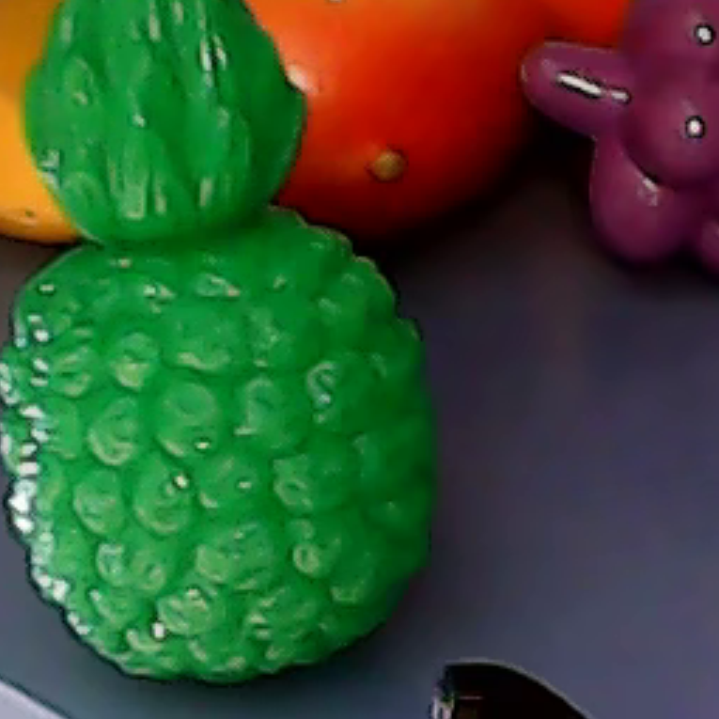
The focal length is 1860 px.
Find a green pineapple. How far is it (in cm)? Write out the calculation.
Position in the image: (210, 376)
Edges: (11, 324), (373, 266)
Span in pixels = sqrt((373 - 11)**2 + (324 - 266)**2) = 367 px
Actual span ~ 3.5 cm
Distance from the camera = focal length * actual span / span in pixels = 1860 * 3.5 / 367 = 17.7 cm
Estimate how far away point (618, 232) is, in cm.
26.1
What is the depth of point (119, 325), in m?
0.169
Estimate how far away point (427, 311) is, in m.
0.274
